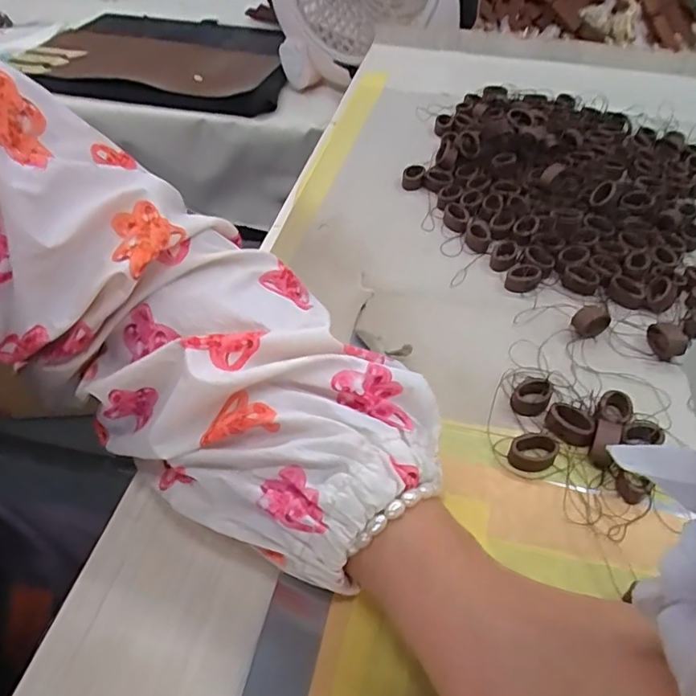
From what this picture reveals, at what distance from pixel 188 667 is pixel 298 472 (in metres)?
0.083

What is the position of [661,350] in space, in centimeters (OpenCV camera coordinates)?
(16.4, 0.1, 29.4)

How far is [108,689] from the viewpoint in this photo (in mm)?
193

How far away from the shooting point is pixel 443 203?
38.7 centimetres

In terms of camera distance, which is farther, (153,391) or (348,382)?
(153,391)

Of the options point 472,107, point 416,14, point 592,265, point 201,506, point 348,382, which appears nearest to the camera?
point 348,382

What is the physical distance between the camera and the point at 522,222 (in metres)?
0.362

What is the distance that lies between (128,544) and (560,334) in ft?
0.760

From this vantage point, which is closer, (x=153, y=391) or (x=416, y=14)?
(x=153, y=391)

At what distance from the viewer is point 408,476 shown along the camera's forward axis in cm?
18.4

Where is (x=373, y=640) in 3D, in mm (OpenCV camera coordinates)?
(9, 105, 201)

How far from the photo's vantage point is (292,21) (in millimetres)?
662

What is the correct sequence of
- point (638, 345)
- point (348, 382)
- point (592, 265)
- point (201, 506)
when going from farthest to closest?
1. point (592, 265)
2. point (638, 345)
3. point (201, 506)
4. point (348, 382)

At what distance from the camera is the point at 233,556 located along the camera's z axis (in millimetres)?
228

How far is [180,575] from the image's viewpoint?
8.71 inches

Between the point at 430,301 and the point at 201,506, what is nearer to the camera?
the point at 201,506

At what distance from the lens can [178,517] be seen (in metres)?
0.239

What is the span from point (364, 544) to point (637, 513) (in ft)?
0.420

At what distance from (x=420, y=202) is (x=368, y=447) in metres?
0.249

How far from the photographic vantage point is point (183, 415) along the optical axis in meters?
0.198

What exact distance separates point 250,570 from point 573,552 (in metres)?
0.129

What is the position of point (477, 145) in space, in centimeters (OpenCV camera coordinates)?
(9.2, -14.3, 39.8)

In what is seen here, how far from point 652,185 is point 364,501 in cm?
34.5
